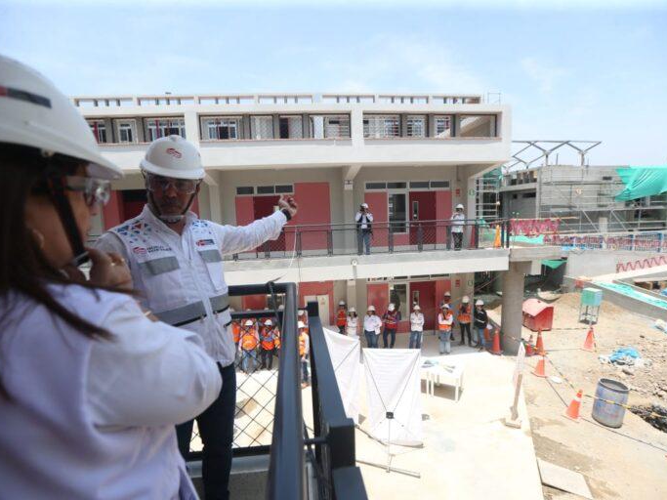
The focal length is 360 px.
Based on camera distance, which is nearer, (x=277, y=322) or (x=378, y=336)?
(x=277, y=322)

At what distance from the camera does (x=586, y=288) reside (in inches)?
709

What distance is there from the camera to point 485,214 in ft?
95.6

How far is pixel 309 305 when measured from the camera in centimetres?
239

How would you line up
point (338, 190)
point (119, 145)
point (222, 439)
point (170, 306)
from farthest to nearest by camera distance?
point (338, 190), point (119, 145), point (222, 439), point (170, 306)

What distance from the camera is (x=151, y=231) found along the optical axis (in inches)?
67.5

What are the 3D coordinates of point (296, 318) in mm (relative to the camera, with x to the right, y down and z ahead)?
(-184, 341, 1763)

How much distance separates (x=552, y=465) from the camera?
730 centimetres

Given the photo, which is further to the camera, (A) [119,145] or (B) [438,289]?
(B) [438,289]

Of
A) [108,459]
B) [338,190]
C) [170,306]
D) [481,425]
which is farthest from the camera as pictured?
[338,190]

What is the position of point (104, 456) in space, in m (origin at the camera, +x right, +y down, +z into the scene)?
(-0.39, 0.35, 0.61)

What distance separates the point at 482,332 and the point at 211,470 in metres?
12.2

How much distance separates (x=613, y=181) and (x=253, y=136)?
2620cm

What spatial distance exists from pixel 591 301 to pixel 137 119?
19.4 meters

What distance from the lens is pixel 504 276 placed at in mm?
12062

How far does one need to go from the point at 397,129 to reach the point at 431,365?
26.4 feet

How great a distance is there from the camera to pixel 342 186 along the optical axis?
503 inches

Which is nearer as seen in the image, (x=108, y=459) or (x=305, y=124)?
(x=108, y=459)

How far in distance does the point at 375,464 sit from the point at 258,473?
561cm

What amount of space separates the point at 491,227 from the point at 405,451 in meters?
7.59

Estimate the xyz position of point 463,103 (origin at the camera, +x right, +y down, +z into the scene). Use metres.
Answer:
(4.51, -5.11, 12.33)

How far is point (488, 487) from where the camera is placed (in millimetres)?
6408

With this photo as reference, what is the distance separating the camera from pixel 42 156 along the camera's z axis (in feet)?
2.16
